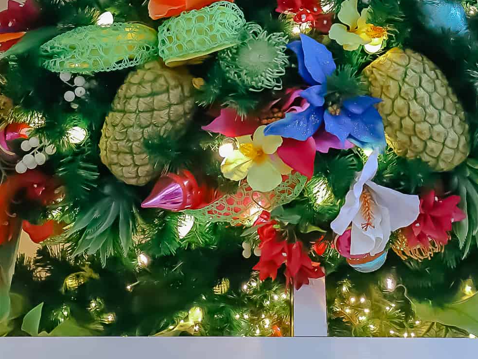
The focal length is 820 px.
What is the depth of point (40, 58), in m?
1.025
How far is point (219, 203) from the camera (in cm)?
107.5
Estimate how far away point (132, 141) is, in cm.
97.9
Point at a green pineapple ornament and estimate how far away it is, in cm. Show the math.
Position in the image: (145, 119)
Edges: (114, 175), (174, 68)
Size in the image = √((174 − 114)² + (175 − 68)²) = 123 px
Real size ≈ 14.7 cm
Depth = focal length × real size ÷ size in the image = 820 × 14.7 ÷ 123 = 98.0 cm
